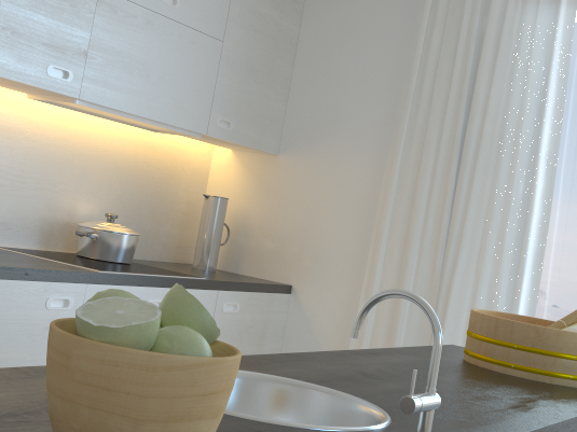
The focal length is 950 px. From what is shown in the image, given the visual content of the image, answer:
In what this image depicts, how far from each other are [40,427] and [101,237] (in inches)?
110

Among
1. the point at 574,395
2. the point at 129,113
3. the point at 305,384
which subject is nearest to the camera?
the point at 305,384

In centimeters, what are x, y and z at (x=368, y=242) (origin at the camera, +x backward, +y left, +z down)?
(-434, -36, 12)

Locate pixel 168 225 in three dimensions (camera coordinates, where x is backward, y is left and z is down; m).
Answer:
(-4.61, 0.58, 0.05)

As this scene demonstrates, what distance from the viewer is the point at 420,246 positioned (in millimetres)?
4136

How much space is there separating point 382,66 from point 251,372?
2.83m

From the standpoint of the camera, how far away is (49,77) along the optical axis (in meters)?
3.29

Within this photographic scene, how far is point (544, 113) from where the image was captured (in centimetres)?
391

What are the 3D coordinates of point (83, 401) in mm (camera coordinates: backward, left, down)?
(-936, 199, 180)

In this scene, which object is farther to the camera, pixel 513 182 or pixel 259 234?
pixel 259 234

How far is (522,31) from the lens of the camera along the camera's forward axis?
13.0ft

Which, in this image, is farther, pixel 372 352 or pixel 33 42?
pixel 33 42

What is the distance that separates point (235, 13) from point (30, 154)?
1096 mm

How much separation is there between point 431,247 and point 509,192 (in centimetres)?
41

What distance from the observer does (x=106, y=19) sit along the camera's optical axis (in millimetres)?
3484

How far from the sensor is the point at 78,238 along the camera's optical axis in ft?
12.9

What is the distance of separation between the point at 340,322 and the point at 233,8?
1494 mm

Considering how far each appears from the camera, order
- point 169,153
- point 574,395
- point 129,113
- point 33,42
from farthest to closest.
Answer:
point 169,153 > point 129,113 > point 33,42 > point 574,395

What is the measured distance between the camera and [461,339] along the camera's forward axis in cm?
397

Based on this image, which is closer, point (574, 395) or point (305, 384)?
point (305, 384)

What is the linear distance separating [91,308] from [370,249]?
334cm

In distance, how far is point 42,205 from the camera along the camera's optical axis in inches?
153

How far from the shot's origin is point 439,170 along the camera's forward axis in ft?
13.5
